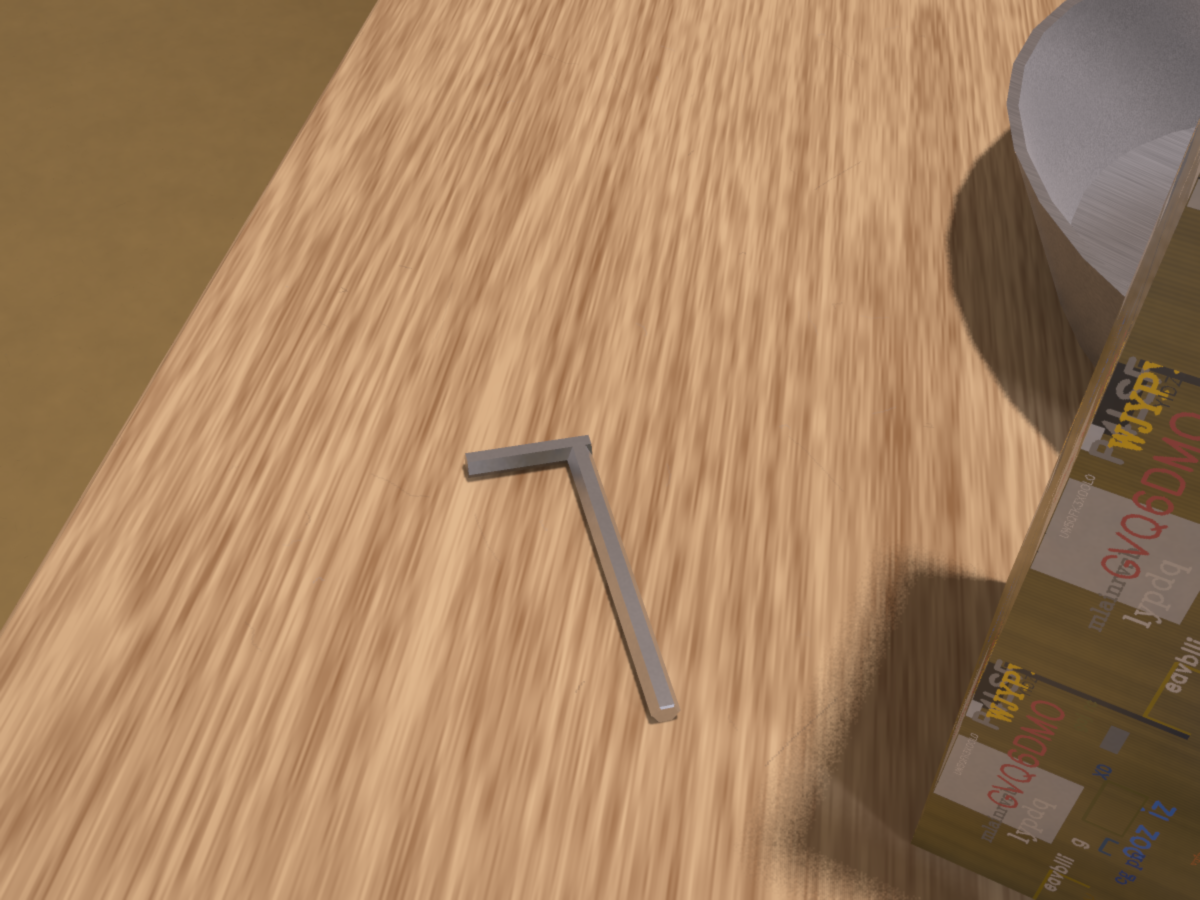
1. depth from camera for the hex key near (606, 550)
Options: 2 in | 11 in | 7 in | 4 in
11 in
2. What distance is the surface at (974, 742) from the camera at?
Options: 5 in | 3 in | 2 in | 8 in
8 in
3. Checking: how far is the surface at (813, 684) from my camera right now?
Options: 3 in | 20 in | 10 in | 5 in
10 in
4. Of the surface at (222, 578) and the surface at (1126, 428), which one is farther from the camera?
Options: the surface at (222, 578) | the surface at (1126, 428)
the surface at (222, 578)
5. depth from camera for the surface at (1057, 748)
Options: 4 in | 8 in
8 in
